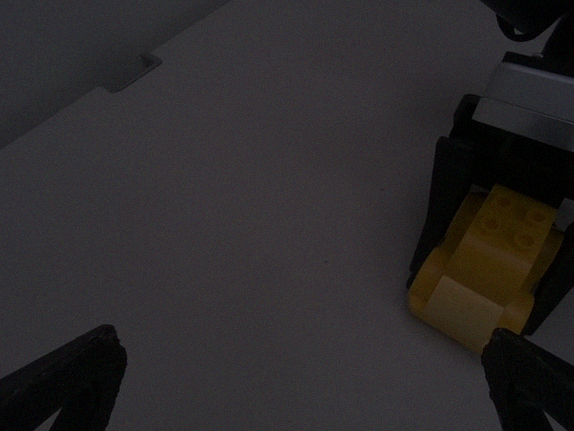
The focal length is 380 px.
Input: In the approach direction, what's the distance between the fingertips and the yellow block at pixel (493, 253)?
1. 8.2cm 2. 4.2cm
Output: 1.
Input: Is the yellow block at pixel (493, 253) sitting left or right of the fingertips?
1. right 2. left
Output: 1.
